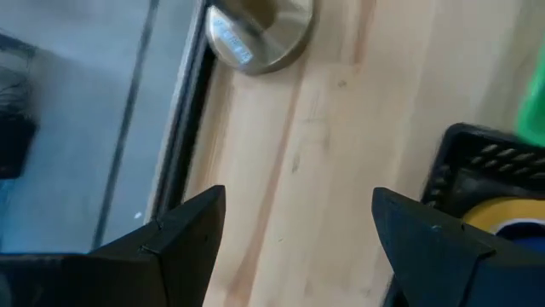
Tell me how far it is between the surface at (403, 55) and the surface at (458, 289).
roughly 0.183 m
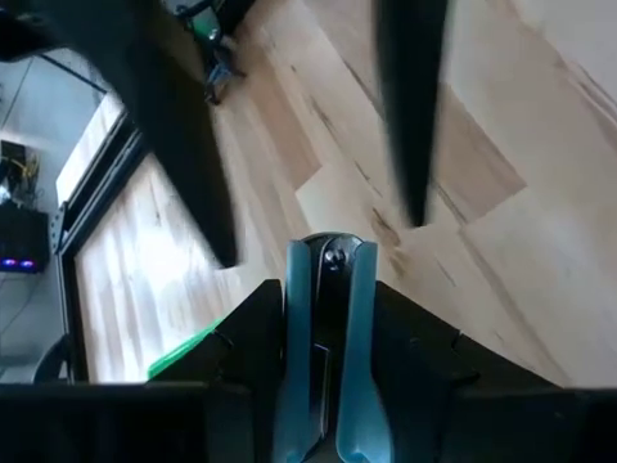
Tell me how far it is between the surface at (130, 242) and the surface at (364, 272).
roughly 0.476 m
